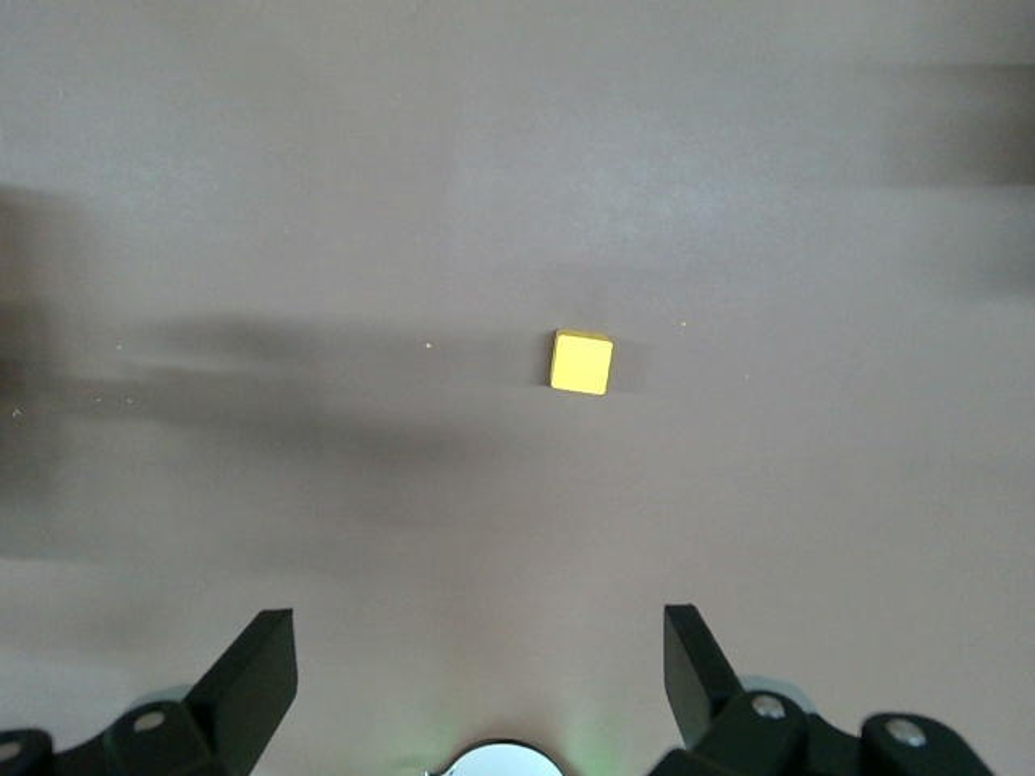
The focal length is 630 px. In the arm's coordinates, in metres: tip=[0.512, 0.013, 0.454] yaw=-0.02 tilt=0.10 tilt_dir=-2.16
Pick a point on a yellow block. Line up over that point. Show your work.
Yellow block: pixel (579, 371)
Where the gripper would land: (532, 355)
Error right in the image ≈ 0.044 m
Error up in the image ≈ -0.007 m
Image right, in the arm's axes = (cos(yaw), sin(yaw)) = (cos(-0.02), sin(-0.02)) = (1.000, -0.020)
Image up, in the arm's axes = (-sin(yaw), cos(yaw)) = (0.020, 1.000)
Move = error right × image right + error up × image up = 0.044 × (1.000, -0.020) + (-0.007) × (0.020, 1.000) = (0.044, -0.008) m
Target = tip + move = (0.512, 0.013) + (0.044, -0.008) = (0.556, 0.005) m
Distance to move = √(0.044² + (-0.008)²) = 0.045 m
Lined up to begin with (within 0.02 m)? 0.045 ≥ 0.02, so no
